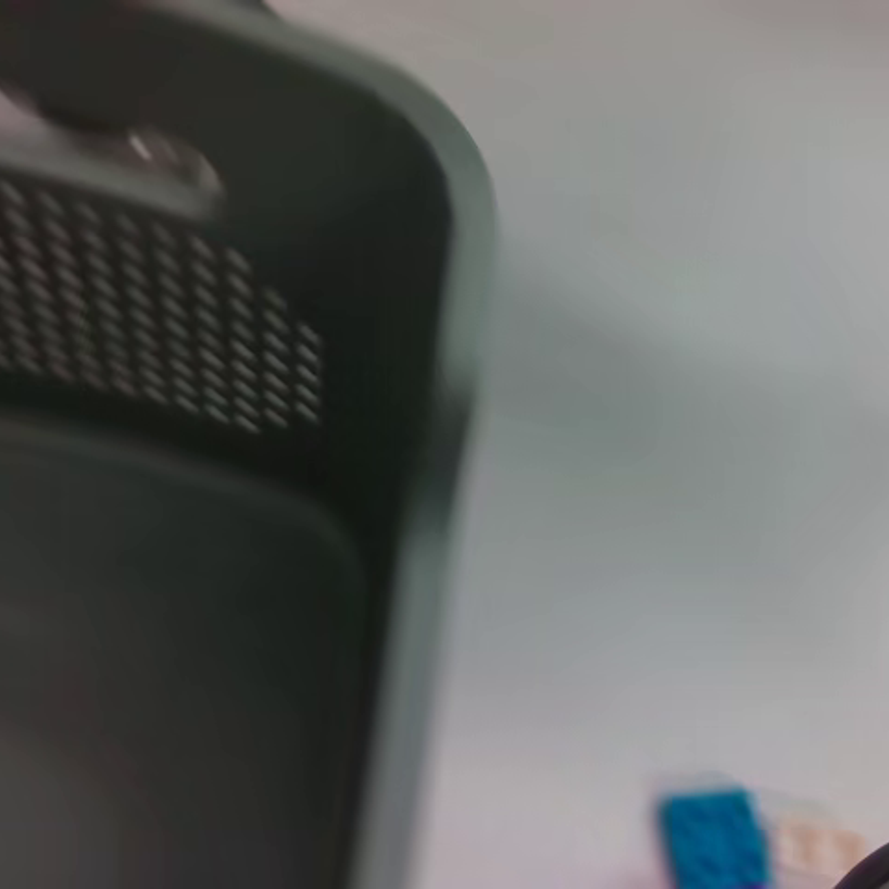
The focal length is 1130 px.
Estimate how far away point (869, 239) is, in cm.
52.4
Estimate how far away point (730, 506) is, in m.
0.441
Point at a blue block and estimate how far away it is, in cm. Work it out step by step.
Location: (715, 841)
Opposite edges: (665, 848), (764, 835)
Span in the image = √((764 - 665)² + (848 - 835)²) = 100 px
True span ≈ 3.5 cm
Distance = focal length · true span / span in the image = 1130 · 3.5 / 100 = 39.5 cm
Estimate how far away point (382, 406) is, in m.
0.333
